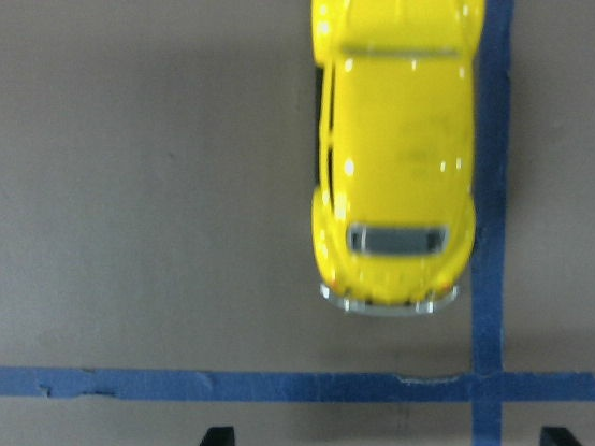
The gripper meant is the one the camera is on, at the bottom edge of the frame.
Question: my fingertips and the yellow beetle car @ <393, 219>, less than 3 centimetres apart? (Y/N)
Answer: N.

